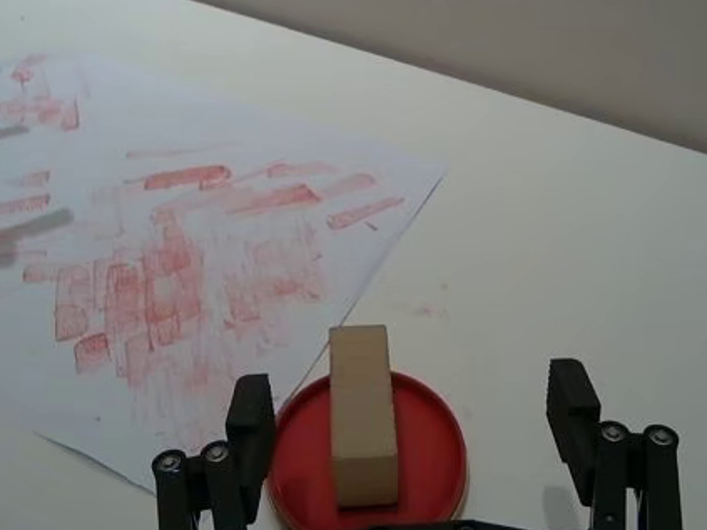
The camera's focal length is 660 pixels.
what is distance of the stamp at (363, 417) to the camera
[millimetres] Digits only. 195
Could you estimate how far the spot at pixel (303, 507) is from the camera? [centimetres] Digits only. 20.4
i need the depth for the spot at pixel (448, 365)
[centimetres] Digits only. 25.0
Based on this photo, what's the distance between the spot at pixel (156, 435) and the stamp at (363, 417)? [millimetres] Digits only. 80
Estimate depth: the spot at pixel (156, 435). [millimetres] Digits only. 232
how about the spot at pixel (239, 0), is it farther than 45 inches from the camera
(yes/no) no
